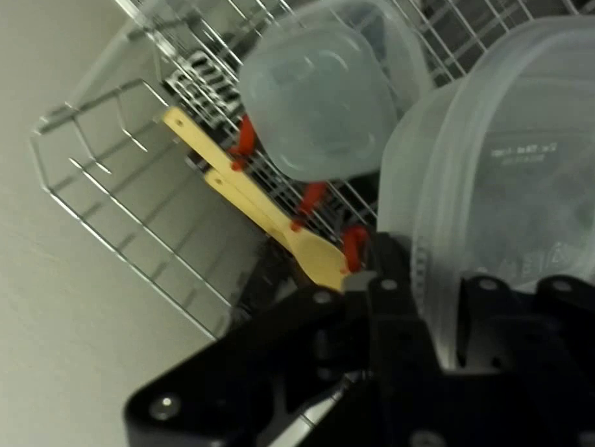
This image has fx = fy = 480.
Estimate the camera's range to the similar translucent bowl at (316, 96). about 39.0 centimeters
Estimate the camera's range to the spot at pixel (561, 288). about 12.1 centimeters
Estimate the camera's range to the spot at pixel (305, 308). about 11.7 centimeters
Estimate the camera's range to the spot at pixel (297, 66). about 38.3 centimeters
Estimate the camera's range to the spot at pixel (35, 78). about 62.6 centimeters
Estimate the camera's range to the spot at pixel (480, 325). about 10.5 centimeters
